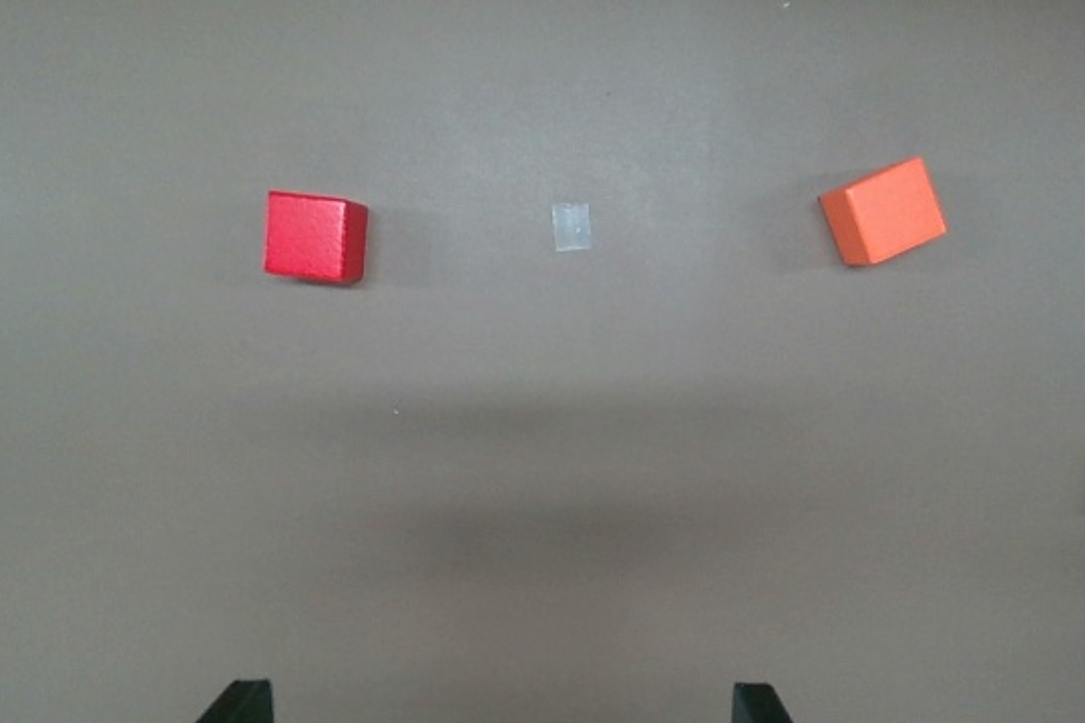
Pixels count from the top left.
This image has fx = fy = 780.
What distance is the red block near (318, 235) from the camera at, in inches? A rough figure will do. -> Maybe 19 inches.
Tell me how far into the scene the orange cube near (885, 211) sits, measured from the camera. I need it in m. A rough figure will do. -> Depth: 0.46 metres.
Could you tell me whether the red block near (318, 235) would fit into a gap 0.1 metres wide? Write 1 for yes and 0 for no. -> 1
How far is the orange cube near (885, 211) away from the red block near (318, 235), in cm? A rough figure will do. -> I'd say 34 centimetres.
